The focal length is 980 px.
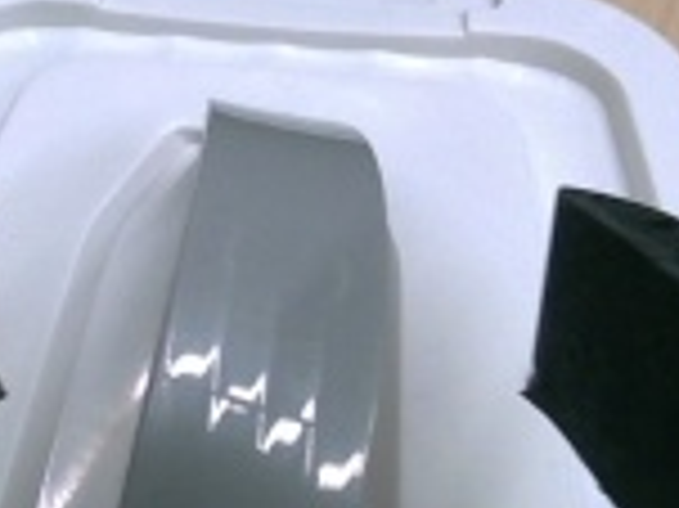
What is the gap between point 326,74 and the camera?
0.202 meters

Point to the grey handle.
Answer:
[249, 393]

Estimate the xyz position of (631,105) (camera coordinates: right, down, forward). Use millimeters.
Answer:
(53, -28, 192)

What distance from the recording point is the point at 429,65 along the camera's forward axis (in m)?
0.206

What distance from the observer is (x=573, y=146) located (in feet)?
0.627

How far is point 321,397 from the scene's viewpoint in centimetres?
9.5

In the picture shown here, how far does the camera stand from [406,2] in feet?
0.696

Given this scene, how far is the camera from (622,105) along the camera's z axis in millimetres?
193

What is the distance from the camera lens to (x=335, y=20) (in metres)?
0.206

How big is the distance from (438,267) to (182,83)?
69 mm

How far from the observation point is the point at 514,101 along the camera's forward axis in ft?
0.652

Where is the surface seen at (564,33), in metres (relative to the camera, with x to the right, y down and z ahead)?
(0.044, -0.045, 0.204)

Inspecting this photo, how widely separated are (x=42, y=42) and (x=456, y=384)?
4.61 inches
